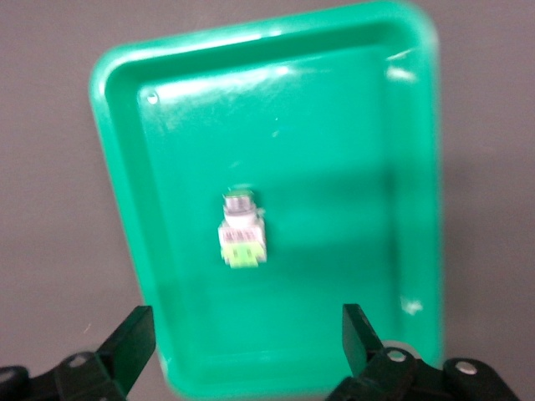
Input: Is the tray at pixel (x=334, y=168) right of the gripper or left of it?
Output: right
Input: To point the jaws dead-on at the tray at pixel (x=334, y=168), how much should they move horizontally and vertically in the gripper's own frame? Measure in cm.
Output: 6.7 right and 8.3 up
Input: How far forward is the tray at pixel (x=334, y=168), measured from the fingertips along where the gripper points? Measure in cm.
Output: 12.8
